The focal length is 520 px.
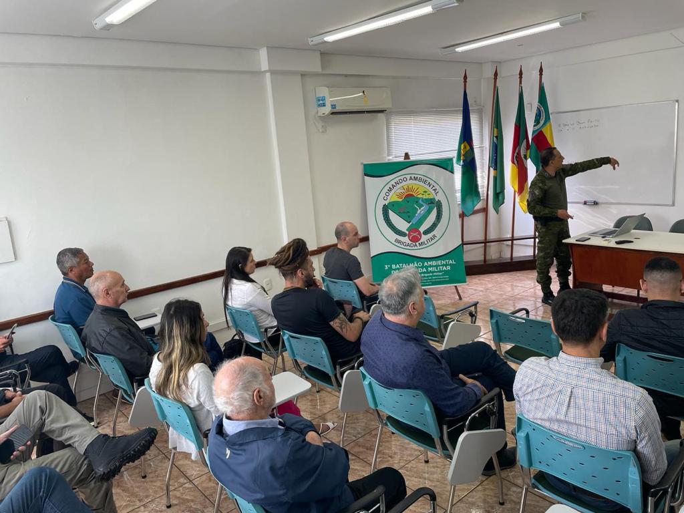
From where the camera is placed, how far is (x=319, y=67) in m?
5.43

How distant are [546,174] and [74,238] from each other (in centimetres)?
450

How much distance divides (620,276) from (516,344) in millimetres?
2269

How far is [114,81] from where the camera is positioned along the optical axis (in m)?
4.22

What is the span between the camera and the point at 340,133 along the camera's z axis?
6012mm

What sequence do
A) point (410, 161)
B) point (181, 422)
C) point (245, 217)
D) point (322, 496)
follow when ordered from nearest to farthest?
1. point (322, 496)
2. point (181, 422)
3. point (245, 217)
4. point (410, 161)

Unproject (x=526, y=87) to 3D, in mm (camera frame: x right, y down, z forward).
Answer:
(2551, -2330, 7195)

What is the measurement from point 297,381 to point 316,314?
25.5 inches

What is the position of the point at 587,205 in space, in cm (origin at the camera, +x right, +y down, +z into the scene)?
(323, -67, 686)

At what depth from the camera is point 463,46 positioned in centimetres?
578

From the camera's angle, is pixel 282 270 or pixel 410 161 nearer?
pixel 282 270

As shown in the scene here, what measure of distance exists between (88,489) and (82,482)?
0.05 meters

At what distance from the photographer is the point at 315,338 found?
118 inches

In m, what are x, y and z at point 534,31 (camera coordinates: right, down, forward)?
(1.92, -2.24, 5.20)

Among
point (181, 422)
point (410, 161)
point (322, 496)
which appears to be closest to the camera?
point (322, 496)

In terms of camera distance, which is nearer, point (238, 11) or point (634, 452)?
point (634, 452)

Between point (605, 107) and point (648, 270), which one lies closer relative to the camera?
point (648, 270)

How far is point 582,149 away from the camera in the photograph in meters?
6.77

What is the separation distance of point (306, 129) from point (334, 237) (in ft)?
4.15

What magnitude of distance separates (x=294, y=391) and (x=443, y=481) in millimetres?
1032

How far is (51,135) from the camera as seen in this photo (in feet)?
12.9

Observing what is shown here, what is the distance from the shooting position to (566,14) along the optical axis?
15.5 ft

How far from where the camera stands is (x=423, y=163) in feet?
20.0
